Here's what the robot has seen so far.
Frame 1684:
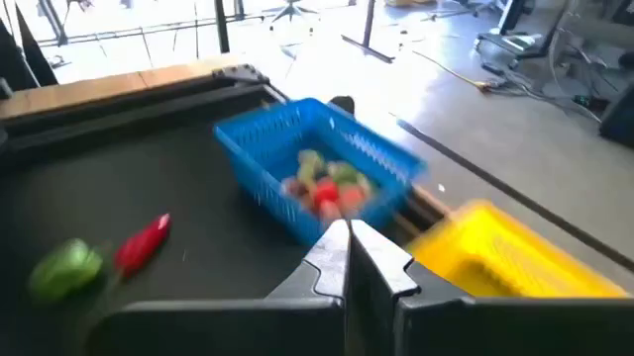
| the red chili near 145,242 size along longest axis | 2 inches |
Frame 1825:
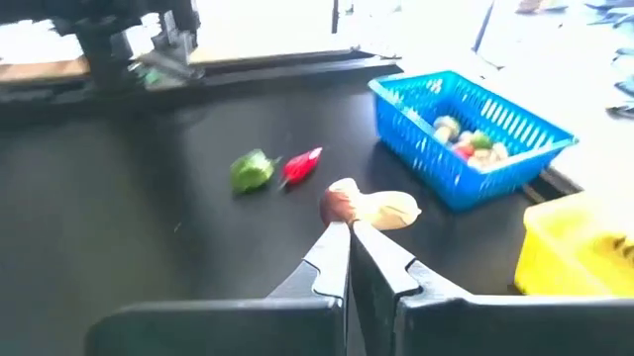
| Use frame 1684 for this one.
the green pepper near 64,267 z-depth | 8 inches |
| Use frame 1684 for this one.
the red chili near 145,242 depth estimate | 10 inches |
